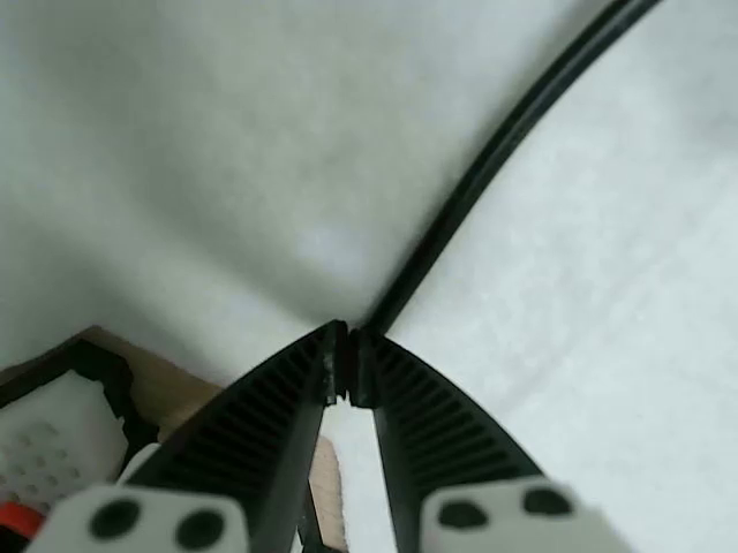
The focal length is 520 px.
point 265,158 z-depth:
10.7 centimetres
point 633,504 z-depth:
14.7 centimetres
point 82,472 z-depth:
14.7 centimetres
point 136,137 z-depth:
10.9 centimetres
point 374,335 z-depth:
11.9 centimetres
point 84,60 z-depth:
10.1 centimetres
